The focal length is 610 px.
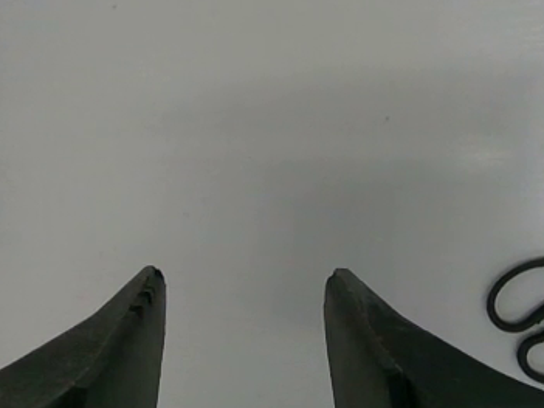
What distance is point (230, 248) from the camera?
0.348 meters

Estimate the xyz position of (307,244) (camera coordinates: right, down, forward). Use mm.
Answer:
(19, 22, 331)

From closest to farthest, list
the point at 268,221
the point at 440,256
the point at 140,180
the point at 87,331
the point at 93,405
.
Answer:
the point at 93,405
the point at 87,331
the point at 440,256
the point at 268,221
the point at 140,180

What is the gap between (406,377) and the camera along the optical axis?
0.082 meters

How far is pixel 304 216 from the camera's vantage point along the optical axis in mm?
330

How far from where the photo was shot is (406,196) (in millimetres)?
310

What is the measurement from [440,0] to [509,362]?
0.178 meters

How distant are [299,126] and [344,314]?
219 mm

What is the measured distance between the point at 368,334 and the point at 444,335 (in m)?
0.226

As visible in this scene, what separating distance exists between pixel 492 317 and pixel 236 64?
0.611 ft

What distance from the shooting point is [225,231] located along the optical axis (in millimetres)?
348

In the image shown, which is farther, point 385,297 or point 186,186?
point 186,186

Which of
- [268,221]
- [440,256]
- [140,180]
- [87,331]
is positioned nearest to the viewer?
[87,331]

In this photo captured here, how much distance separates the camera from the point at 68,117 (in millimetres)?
381

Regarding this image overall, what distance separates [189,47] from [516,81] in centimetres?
17.5

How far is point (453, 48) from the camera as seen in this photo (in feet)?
0.966

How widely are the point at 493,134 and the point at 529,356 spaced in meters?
0.107

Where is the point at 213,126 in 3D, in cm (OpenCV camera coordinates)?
(-3.4, -4.4, 34.5)

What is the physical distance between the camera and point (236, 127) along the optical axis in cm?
34.0

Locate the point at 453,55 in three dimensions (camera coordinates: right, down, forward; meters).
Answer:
(0.088, -0.072, 0.295)

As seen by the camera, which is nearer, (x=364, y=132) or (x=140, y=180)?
(x=364, y=132)

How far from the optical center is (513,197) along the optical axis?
0.291 meters

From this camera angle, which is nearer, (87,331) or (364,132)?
(87,331)
